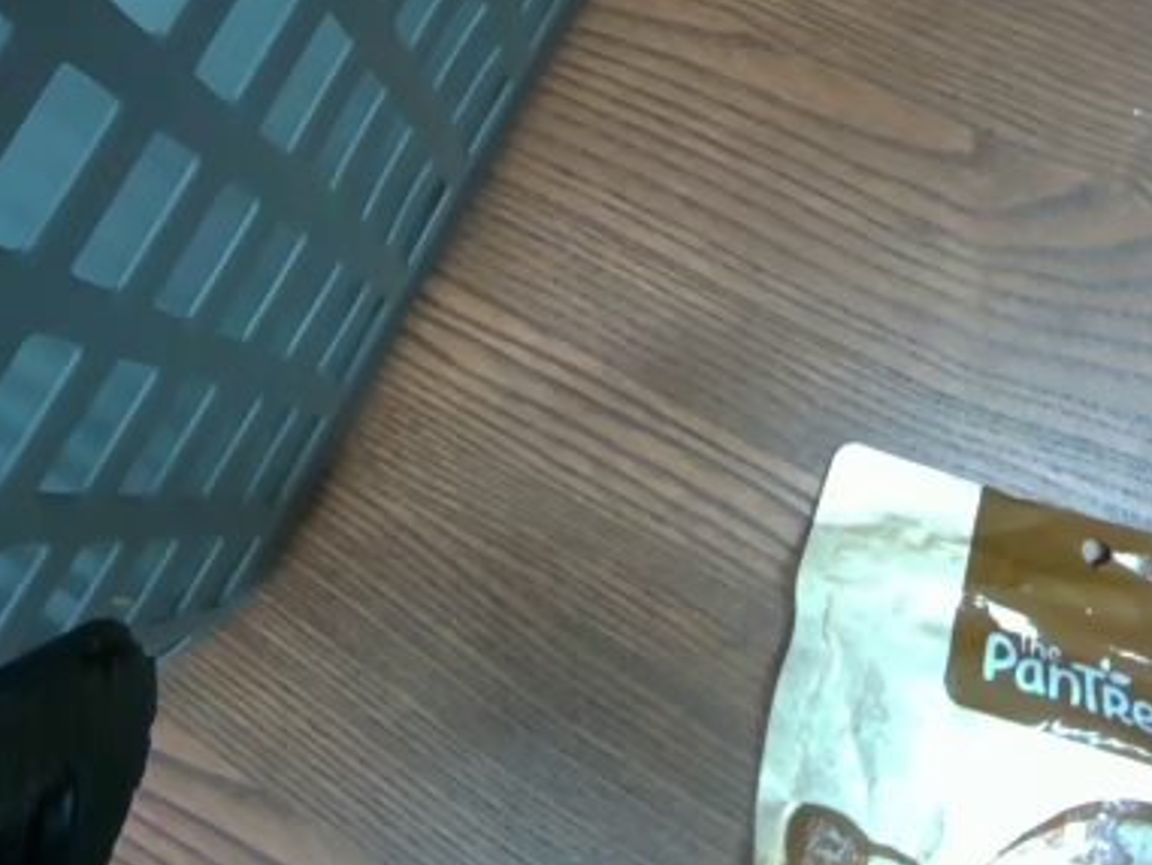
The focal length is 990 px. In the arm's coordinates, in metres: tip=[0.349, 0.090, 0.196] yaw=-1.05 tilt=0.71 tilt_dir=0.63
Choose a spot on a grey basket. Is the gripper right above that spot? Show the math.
Grey basket: at (122, 31)
Going straight down, the gripper lands at: (716, 617)
Offset right in the picture ≈ -0.078 m
Offset up in the picture ≈ 0.084 m
Picture right, in the arm's axes = (cos(yaw), sin(yaw)) = (cos(-1.05), sin(-1.05)) = (0.498, -0.867)
Picture up, in the arm's axes = (-sin(yaw), cos(yaw)) = (0.867, 0.498)
Move = offset right × picture right + offset up × picture up = -0.078 × (0.498, -0.867) + 0.084 × (0.867, 0.498) = (0.034, 0.109) m
Goal = tip + move = (0.349, 0.090) + (0.034, 0.109) = (0.383, 0.199) m
Length of the move = √(0.034² + 0.109²) = 0.114 m
Lined up (within 0.02 m)? 0.114 ≥ 0.02, so no
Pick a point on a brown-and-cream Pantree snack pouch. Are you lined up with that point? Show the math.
Brown-and-cream Pantree snack pouch: at (1008, 618)
Going straight down, the gripper lands at: (716, 617)
Offset right in the picture ≈ 0.080 m
Offset up in the picture ≈ 0.000 m
Picture right, in the arm's axes = (cos(yaw), sin(yaw)) = (cos(-1.05), sin(-1.05)) = (0.498, -0.867)
Picture up, in the arm's axes = (-sin(yaw), cos(yaw)) = (0.867, 0.498)
Move = offset right × picture right + offset up × picture up = 0.080 × (0.498, -0.867) + 0.000 × (0.867, 0.498) = (0.040, -0.069) m
Goal = tip + move = (0.349, 0.090) + (0.040, -0.069) = (0.389, 0.021) m
Length of the move = √(0.040² + (-0.069)²) = 0.080 m
Lined up (within 0.02 m)? 0.080 ≥ 0.02, so no
